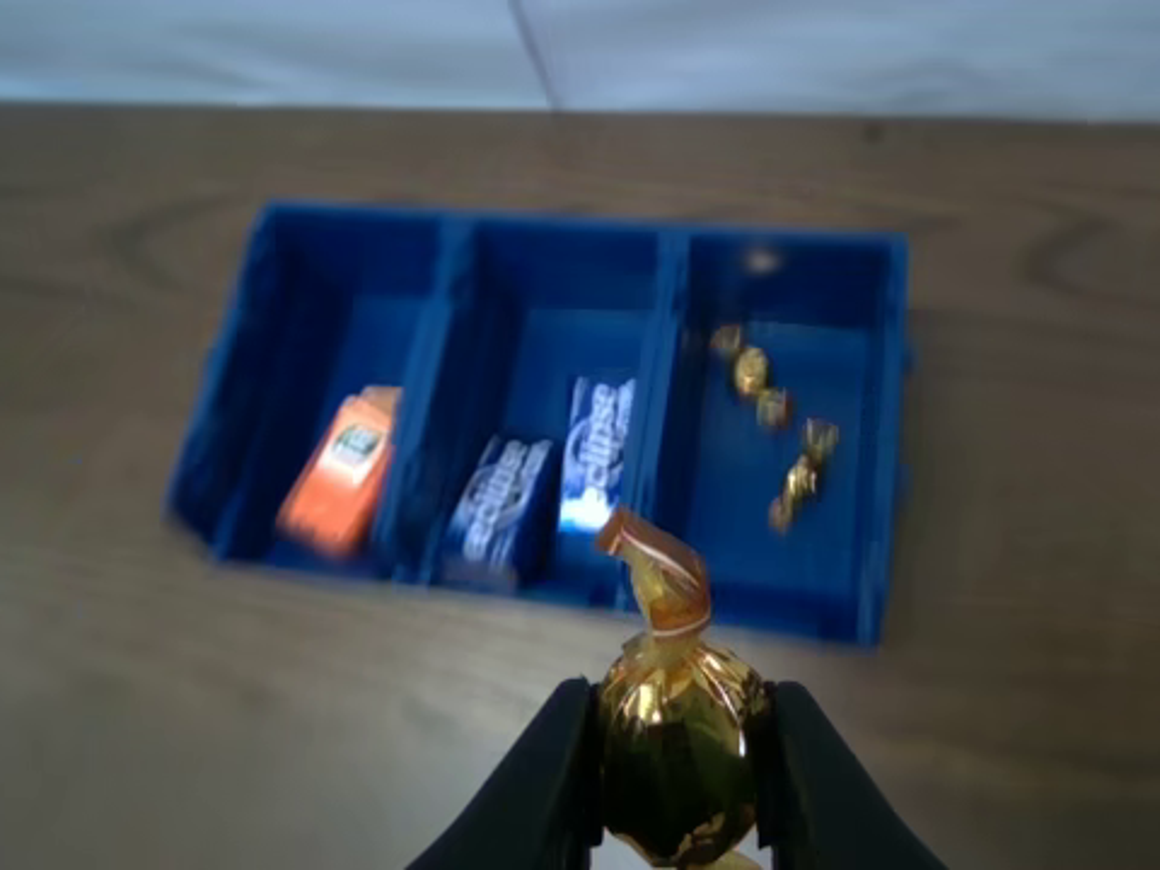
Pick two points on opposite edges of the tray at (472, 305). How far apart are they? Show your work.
True span ≈ 29.5 cm
Edge pixels: (203, 376), (898, 441)
Span in the image = √((898 − 203)² + (441 − 376)²) = 698 px
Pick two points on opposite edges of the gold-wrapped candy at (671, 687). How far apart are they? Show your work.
True span ≈ 1.8 cm
Edge pixels: (600, 688), (761, 686)
Span in the image = √((761 − 600)² + (688 − 686)²) = 161 px
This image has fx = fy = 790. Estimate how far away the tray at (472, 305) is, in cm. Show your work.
Distance from the camera = focal length × true span ÷ span in the image = 790 × 29.5 ÷ 698 = 33.4 cm
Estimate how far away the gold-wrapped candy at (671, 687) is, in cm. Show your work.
Distance from the camera = focal length × true span ÷ span in the image = 790 × 1.8 ÷ 161 = 8.8 cm
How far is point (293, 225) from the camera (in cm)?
36.8
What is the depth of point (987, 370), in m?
0.397
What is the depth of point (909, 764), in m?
0.345
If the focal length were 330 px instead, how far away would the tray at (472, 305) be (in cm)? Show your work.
Distance from the camera = focal length × true span ÷ span in the image = 330 × 29.5 ÷ 698 = 13.9 cm
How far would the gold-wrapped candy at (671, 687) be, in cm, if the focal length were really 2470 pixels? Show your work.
Distance from the camera = focal length × true span ÷ span in the image = 2470 × 1.8 ÷ 161 = 27.6 cm
